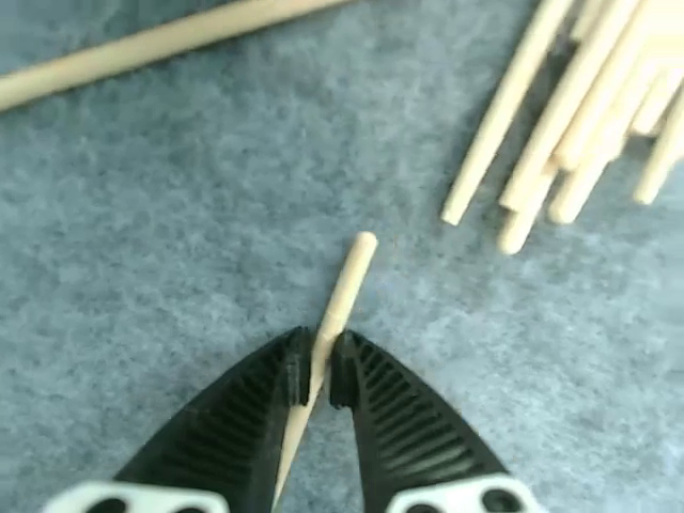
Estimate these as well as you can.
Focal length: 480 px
(1) Give me the range from the camera to point (230, 179). Answer in centimeters.
Solution: 12.0
(2) how far point (72, 281) from the single chopstick at (348, 283)
Answer in centimeters.
Solution: 7.2
(3) For the log: distance between point (27, 447) and point (230, 179)? Answer in centimeters.
Solution: 9.5
(4) Under 5cm from the camera, the single chopstick at (348, 283)? Write 1 for yes and 0 for no.
Solution: 0
